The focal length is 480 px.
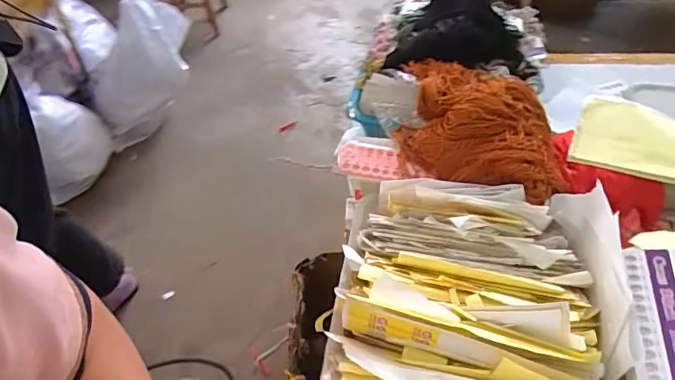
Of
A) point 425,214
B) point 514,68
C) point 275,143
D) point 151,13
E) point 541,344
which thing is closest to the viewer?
point 541,344

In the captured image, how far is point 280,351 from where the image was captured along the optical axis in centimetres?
131.9

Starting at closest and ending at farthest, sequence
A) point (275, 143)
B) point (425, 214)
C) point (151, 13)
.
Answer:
point (425, 214) < point (151, 13) < point (275, 143)

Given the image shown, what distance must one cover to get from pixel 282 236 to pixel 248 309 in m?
0.300

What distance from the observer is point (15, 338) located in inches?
9.02

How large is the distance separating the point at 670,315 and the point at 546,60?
0.552m

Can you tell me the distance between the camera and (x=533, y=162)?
0.662 m

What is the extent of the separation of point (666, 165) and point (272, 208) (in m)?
1.383

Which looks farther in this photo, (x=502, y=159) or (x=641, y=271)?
(x=502, y=159)

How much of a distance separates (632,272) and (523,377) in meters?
0.201

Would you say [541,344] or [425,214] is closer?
[541,344]

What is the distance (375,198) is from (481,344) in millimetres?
281

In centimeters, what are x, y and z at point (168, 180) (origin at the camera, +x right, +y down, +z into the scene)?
(-67.2, -3.7, 190.7)

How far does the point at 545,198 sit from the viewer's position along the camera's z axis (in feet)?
2.156

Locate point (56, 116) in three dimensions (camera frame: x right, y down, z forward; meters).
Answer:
(-1.038, -0.273, 1.768)

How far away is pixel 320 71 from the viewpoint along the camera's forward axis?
7.195 ft

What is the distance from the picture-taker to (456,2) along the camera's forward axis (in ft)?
3.063

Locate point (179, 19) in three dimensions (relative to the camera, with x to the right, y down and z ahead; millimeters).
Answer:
(-677, -729, 2050)

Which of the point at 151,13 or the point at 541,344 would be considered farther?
the point at 151,13

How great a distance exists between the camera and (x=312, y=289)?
1077mm

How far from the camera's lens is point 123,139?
6.193ft

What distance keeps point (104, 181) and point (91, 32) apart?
2.410ft

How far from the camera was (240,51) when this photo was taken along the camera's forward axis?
2.301m
